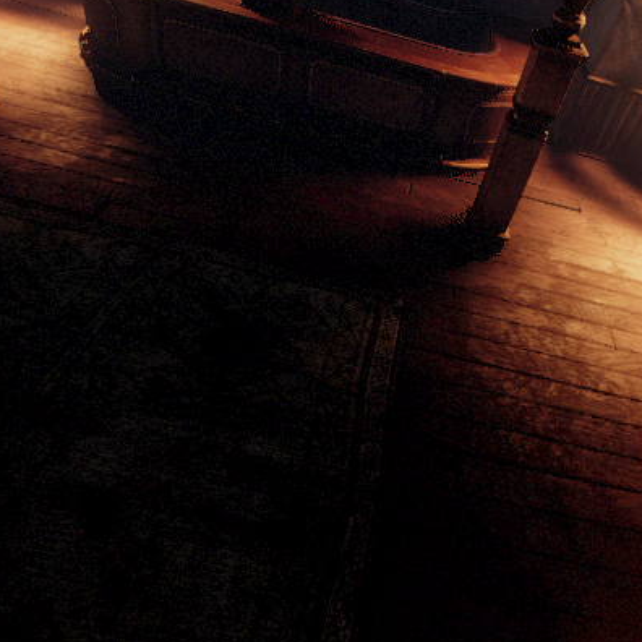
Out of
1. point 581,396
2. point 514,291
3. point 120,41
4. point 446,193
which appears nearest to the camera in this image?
point 581,396

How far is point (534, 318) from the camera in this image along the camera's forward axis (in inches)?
149

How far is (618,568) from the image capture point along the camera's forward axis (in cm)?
246

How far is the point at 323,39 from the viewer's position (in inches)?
182

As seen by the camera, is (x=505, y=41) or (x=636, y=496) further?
(x=505, y=41)

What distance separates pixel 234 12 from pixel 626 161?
4.86 meters

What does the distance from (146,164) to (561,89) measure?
332cm

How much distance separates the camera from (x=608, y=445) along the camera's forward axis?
3012mm

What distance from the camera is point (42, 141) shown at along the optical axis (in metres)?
4.63

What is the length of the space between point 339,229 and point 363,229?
0.69ft

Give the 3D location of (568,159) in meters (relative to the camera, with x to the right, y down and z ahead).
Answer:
(3.05, -1.98, 5.99)

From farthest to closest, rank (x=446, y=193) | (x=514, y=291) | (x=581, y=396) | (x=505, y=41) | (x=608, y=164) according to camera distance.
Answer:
(x=608, y=164), (x=505, y=41), (x=446, y=193), (x=514, y=291), (x=581, y=396)

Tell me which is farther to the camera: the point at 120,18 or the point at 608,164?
the point at 608,164

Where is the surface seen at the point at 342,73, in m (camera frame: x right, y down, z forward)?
(0.24, -2.29, 4.86)

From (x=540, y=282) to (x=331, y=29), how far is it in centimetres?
301

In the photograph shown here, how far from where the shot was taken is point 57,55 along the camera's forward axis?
5850 mm

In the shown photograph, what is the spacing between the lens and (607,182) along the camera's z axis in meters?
5.70

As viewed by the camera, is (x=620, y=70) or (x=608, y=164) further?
(x=608, y=164)

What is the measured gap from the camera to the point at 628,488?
2.78 meters

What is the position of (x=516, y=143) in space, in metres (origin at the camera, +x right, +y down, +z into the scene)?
(1.47, -1.32, 3.70)

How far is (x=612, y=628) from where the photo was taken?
2.26 meters

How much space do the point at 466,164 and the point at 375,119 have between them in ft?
3.34

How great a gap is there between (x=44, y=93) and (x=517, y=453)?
17.0 feet
